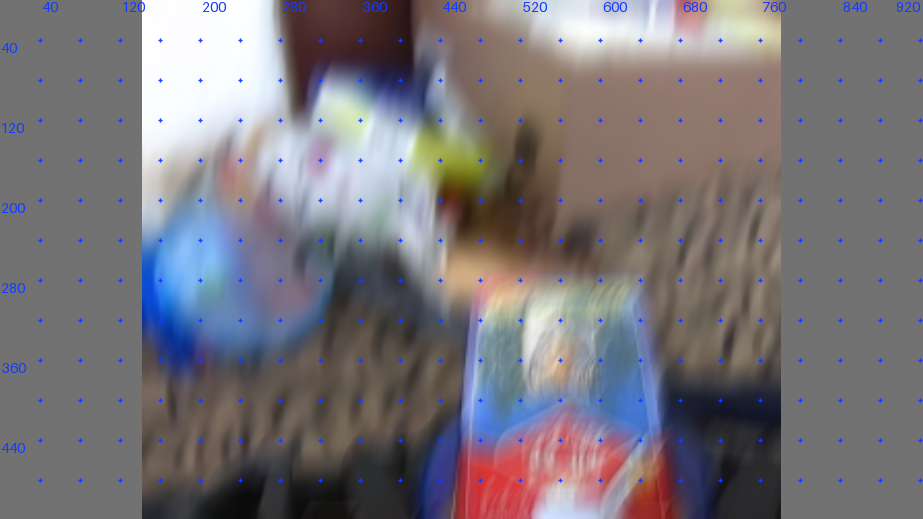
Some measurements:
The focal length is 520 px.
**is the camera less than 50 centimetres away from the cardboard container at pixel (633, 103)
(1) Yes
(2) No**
(1)

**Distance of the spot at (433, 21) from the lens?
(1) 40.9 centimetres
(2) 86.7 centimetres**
(1)

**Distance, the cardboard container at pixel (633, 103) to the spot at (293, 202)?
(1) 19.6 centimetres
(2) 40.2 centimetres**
(1)

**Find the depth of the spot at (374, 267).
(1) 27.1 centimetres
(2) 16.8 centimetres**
(1)

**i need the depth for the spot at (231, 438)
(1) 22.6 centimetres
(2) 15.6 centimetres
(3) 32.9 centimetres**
(1)

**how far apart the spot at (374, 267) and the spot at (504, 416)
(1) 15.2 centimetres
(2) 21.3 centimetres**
(1)

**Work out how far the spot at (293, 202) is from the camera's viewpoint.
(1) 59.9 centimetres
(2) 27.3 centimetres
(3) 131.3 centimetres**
(2)

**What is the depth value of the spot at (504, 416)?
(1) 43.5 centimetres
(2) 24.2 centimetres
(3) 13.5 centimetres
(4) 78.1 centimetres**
(3)

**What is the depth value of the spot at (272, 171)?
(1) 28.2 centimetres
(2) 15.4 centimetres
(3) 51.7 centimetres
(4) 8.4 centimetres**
(1)

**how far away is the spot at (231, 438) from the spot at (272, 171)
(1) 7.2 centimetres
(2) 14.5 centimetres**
(2)

